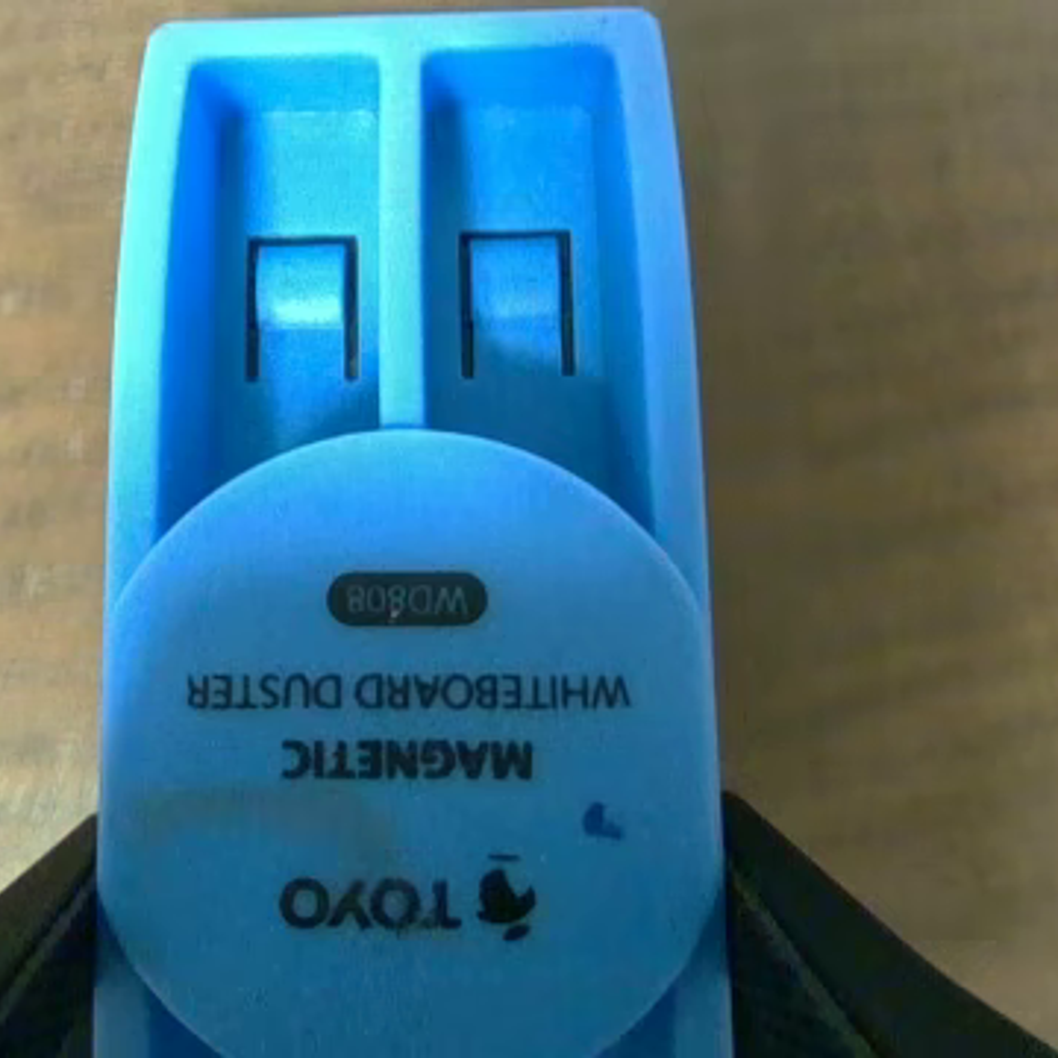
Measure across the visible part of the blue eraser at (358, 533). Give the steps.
Real span ≈ 5.1 cm
Edges: (110, 533), (703, 533)
Span in the image = 703 - 110 = 593 px
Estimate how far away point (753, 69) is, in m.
0.11
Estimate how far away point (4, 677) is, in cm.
10.7
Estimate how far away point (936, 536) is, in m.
0.11
